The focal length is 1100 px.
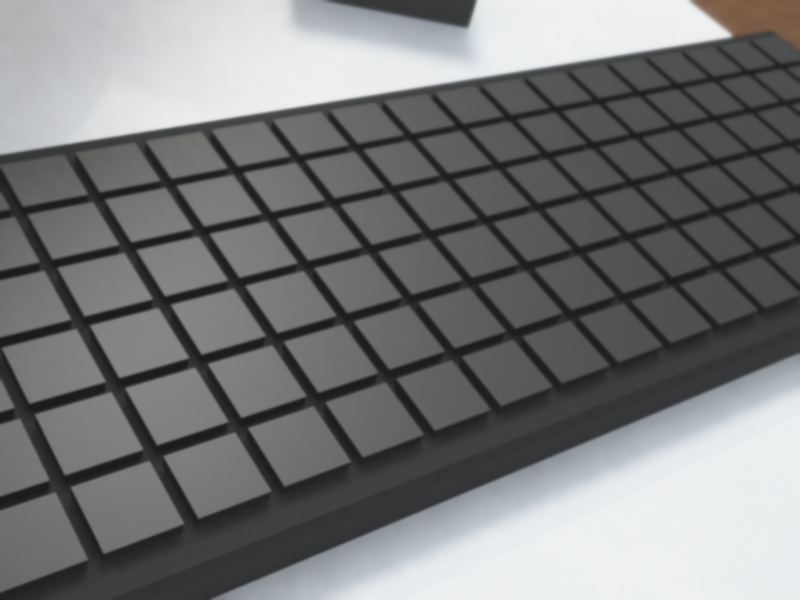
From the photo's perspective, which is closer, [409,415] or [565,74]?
[409,415]

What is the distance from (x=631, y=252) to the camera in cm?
30.6

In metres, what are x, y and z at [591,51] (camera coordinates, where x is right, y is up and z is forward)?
(0.073, 0.095, 0.419)

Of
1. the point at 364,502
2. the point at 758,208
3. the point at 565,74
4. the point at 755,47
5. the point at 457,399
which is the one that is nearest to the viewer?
the point at 364,502

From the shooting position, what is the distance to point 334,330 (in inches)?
10.08

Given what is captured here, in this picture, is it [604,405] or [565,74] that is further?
[565,74]

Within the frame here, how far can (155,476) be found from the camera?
8.49 inches

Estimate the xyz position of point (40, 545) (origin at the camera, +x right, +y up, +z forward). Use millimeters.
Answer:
(-65, -44, 199)

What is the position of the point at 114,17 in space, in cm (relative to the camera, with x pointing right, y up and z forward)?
(-9.3, 9.2, 35.7)

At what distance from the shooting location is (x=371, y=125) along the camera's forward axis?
0.319 metres

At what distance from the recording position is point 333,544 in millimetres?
230

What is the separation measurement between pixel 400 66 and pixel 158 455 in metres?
0.197

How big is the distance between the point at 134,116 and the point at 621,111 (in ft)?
0.507

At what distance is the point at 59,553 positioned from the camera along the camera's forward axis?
0.653ft

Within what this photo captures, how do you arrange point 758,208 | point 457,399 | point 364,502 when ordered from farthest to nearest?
point 758,208, point 457,399, point 364,502

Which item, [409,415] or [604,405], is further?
[604,405]

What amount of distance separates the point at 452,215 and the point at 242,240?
0.060m

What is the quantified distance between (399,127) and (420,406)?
11.0cm

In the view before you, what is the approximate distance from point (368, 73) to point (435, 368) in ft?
0.486

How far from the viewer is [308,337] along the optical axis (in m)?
0.252

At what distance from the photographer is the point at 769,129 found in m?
0.374

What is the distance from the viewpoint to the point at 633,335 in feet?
0.921
